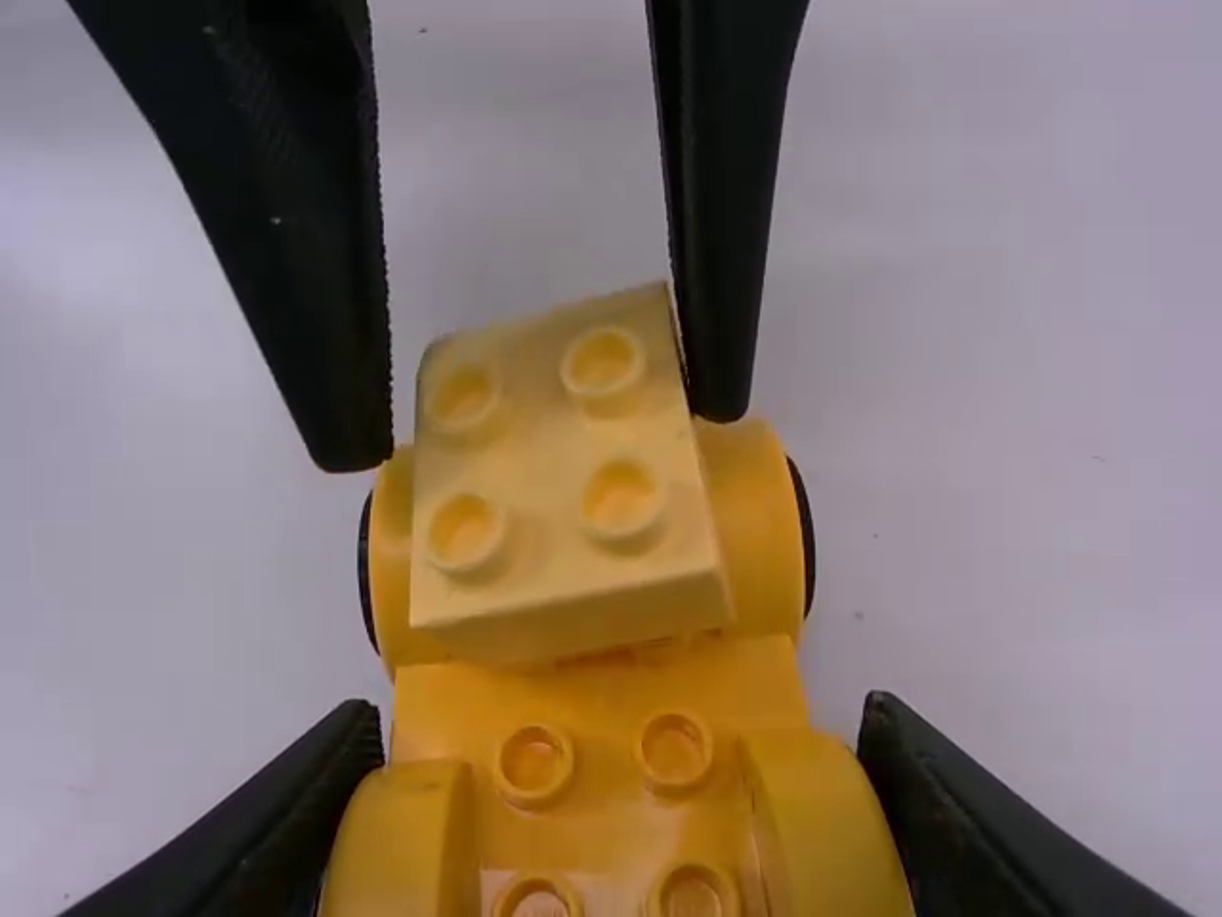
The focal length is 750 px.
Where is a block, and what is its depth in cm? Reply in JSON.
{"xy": [566, 539], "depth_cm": 8.0}
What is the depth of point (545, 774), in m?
0.09
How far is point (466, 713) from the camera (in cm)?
9.0
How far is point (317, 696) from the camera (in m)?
0.12
